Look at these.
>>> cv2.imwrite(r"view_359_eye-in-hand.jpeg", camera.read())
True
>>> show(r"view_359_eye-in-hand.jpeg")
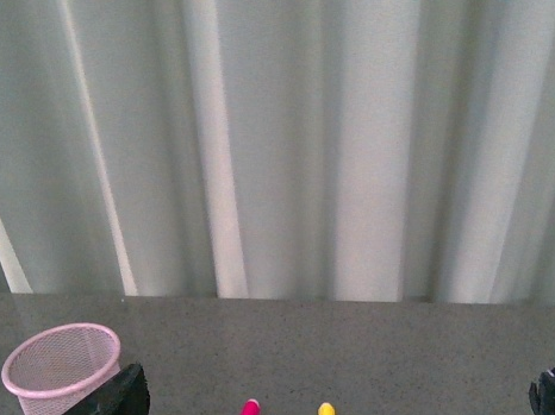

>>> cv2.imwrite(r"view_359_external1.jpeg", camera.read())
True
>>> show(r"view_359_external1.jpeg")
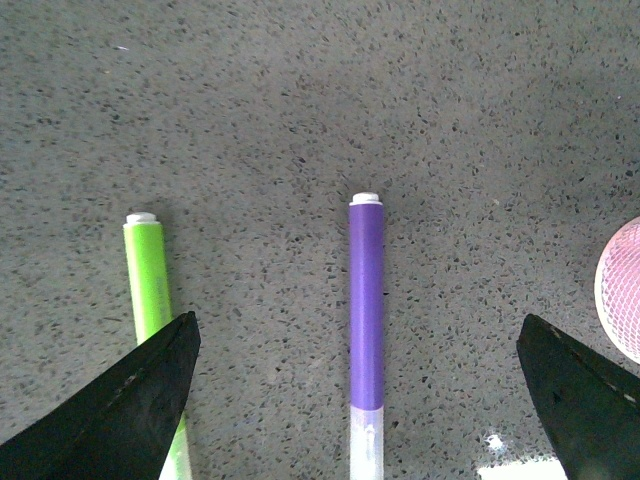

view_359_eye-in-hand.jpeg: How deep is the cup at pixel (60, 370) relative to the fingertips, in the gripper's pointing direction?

Looking down the gripper's axis, the fingertips are behind the cup at pixel (60, 370) by 10.4 in.

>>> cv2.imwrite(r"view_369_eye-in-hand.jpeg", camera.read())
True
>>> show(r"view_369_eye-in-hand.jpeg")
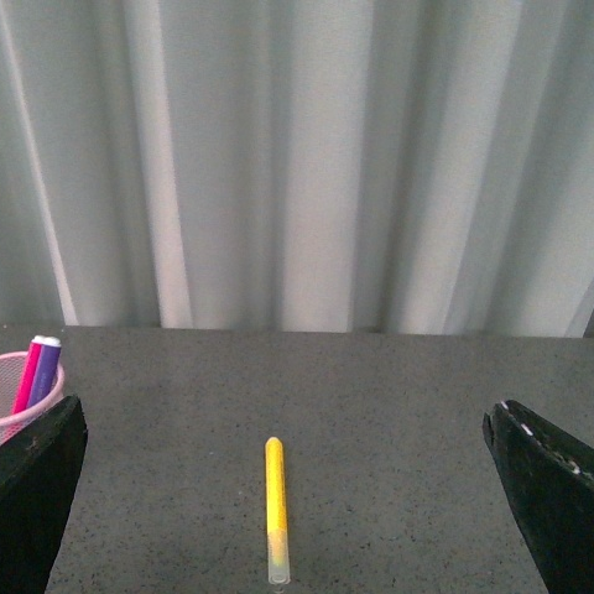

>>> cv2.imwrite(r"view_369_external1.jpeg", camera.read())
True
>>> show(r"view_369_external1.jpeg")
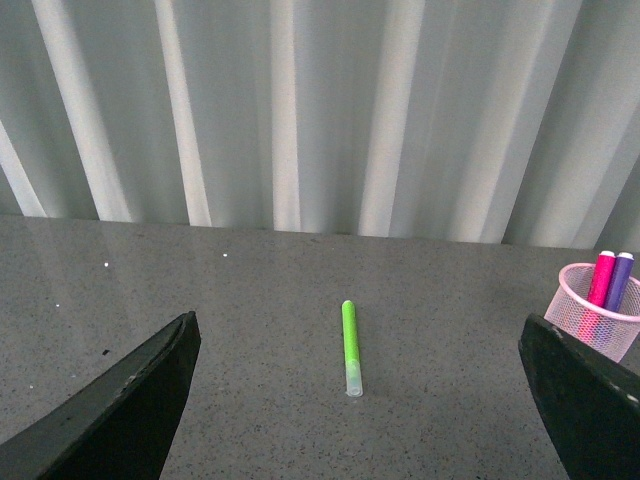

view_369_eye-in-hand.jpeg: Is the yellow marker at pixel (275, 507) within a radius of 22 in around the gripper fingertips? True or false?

True.

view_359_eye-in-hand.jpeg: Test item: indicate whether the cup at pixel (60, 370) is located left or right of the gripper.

With the gripper as reference, the cup at pixel (60, 370) sits to the left.

